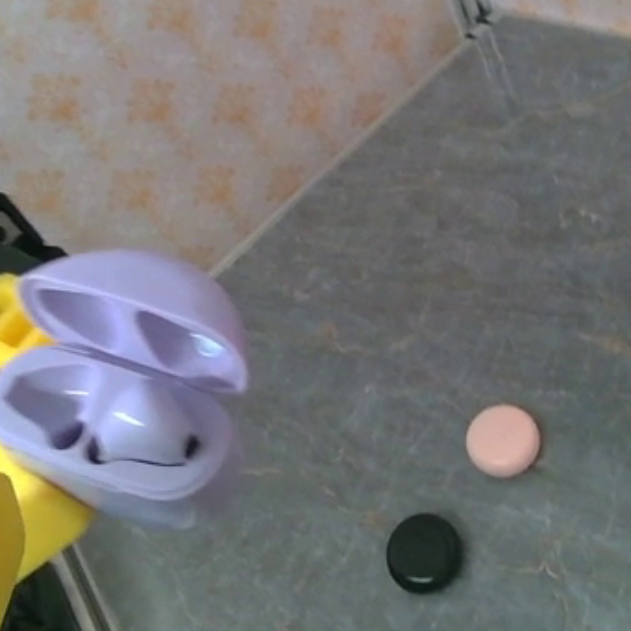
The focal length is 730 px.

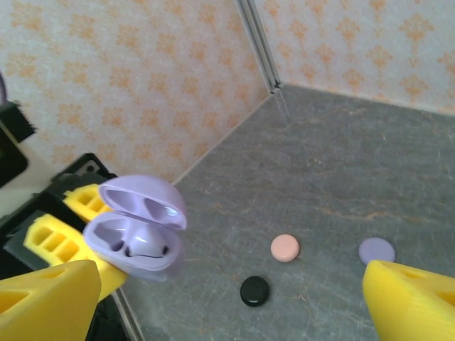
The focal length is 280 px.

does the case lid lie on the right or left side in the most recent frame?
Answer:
left
